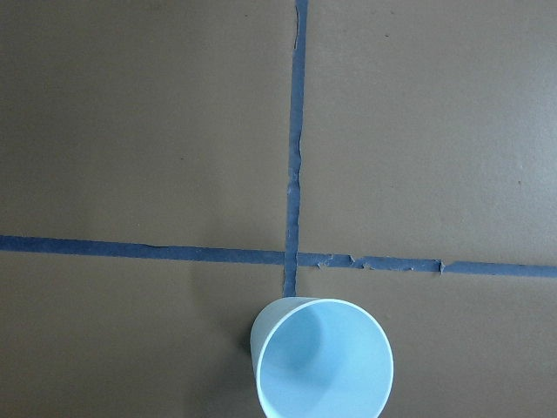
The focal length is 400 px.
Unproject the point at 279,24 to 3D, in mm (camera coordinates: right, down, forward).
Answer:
(1, -143, 310)

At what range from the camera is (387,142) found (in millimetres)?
323

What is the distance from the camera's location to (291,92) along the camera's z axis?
30.9 cm

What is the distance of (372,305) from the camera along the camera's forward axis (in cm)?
31.0

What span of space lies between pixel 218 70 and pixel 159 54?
0.140 feet

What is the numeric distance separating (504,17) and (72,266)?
0.41 meters

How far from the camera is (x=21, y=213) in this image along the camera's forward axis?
0.26 meters

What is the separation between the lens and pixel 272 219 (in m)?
0.30

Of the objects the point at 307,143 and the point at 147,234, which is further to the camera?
the point at 307,143

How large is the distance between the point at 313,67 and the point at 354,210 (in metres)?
0.12

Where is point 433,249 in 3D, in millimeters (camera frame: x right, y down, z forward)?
(124, 31, 325)

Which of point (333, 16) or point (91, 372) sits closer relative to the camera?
point (91, 372)

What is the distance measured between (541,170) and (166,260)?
12.78 inches

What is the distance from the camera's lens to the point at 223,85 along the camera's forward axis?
29.7 cm

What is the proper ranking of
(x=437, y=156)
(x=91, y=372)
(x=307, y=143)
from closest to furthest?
(x=91, y=372) → (x=307, y=143) → (x=437, y=156)

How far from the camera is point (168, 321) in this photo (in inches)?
10.89

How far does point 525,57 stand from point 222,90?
0.893 ft

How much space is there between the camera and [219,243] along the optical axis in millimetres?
288

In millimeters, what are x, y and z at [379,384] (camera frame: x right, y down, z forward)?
(56, 96, 225)

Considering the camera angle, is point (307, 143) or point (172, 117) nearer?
point (172, 117)

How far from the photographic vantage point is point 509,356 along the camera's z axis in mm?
333

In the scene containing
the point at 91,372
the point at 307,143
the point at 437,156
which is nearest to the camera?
the point at 91,372

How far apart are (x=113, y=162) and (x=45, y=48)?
0.09 m
